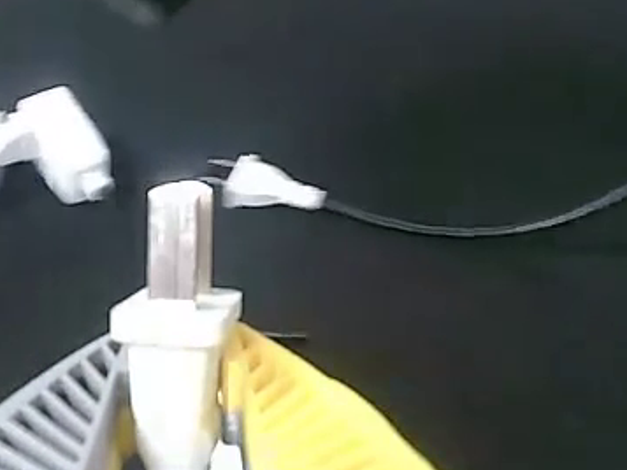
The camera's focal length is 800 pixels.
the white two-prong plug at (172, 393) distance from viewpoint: 11 centimeters
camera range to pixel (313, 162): 37 centimeters
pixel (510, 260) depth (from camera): 33 centimeters
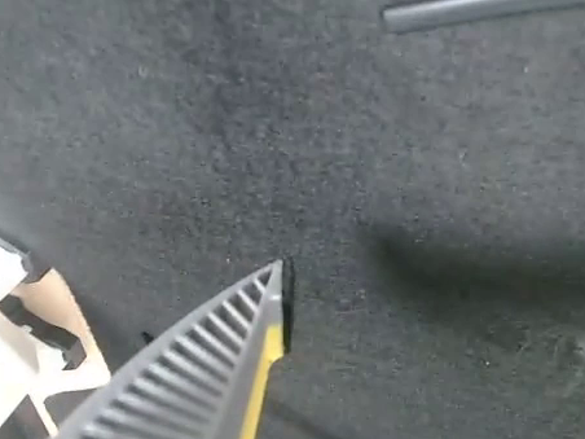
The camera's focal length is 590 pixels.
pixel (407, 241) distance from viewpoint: 15 centimeters
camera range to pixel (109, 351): 24 centimeters
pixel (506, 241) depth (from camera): 14 centimeters
